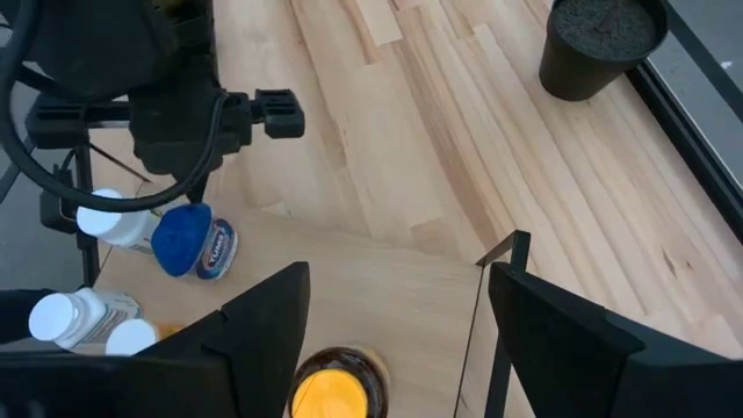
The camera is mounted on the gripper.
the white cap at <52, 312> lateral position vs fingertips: Left by 27.8 cm.
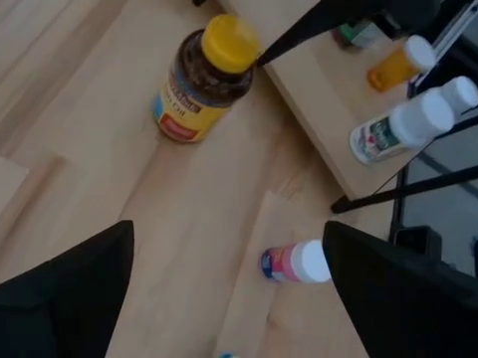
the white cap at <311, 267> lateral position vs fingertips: Right by 8.6 cm.
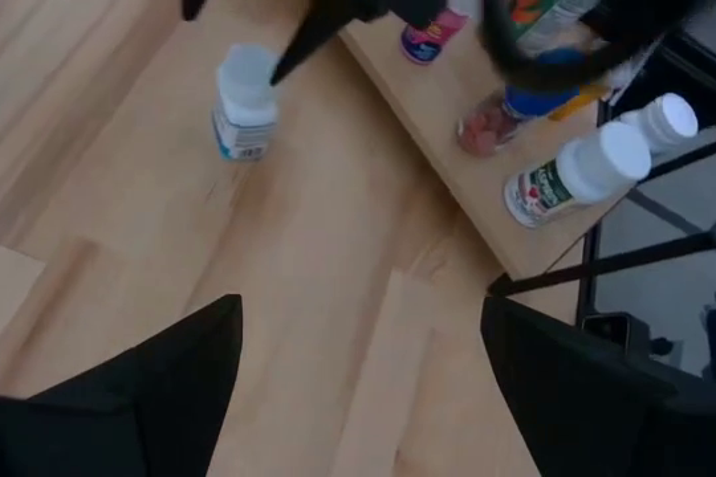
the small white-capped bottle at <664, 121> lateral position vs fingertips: Right by 25.3 cm.
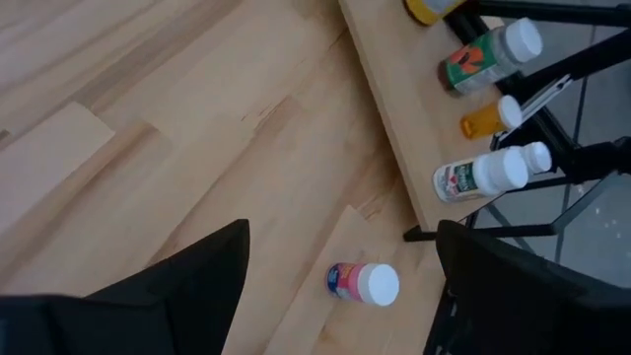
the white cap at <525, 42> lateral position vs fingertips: Right by 23.5 cm.
